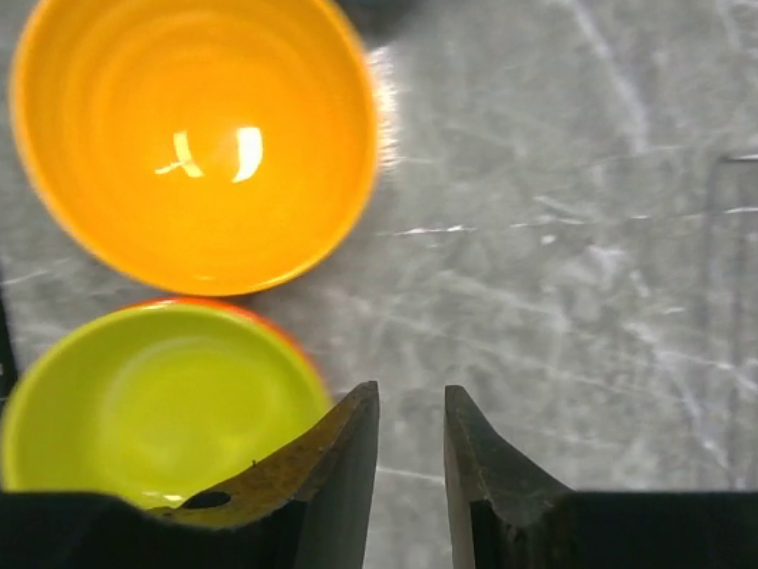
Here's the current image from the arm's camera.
The lateral correction needed for the lime green bowl @ column 164, row 397 is to the left.
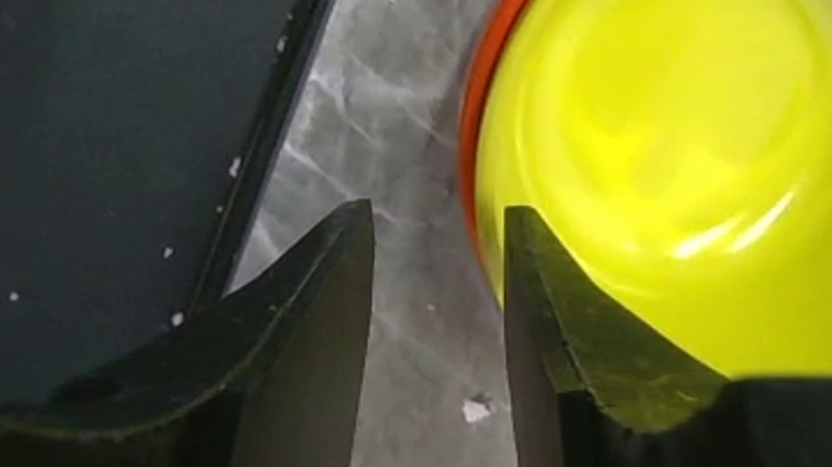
The lateral correction needed for the lime green bowl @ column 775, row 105 is to the right.
